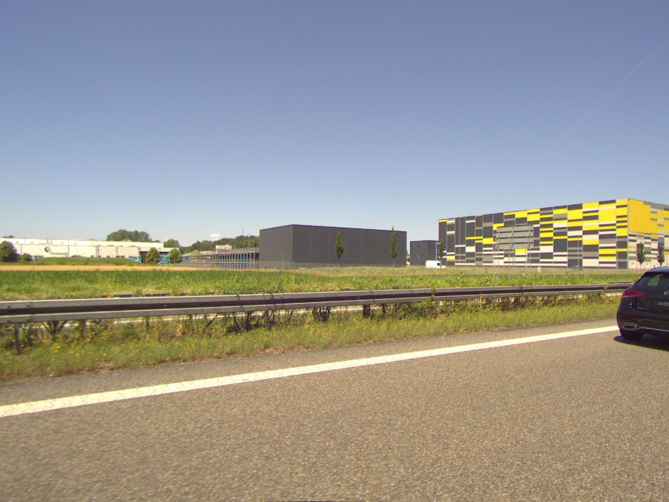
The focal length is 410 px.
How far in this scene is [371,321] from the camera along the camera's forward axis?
8385 millimetres

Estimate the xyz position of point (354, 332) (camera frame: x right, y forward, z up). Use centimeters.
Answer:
(36, 749, -143)

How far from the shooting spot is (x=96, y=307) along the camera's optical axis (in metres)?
6.15

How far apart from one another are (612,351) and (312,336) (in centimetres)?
496

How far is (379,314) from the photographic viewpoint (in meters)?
8.60

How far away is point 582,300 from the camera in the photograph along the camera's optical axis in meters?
6.47

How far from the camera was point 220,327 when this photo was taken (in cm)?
715

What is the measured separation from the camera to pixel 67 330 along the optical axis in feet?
21.5

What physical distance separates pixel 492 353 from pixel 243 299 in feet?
14.1

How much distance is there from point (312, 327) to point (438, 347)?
2.36 metres

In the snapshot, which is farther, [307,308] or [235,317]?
[307,308]

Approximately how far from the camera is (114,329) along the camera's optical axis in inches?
258

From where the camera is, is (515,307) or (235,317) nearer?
(235,317)

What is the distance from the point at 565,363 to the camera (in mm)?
6014

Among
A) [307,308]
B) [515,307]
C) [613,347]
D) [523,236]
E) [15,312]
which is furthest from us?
[523,236]

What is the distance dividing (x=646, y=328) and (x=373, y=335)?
3.93 m

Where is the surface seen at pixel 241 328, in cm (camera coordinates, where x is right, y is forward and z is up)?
(-175, 763, -139)

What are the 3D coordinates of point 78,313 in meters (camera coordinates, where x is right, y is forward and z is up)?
(-3.88, 6.07, -0.91)

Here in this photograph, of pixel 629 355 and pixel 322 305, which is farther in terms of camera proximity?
pixel 322 305

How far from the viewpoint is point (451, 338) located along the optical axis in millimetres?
7573

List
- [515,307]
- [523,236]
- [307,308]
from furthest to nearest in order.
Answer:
1. [523,236]
2. [515,307]
3. [307,308]

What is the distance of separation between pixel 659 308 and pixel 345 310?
244 inches

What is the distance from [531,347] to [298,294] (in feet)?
13.8
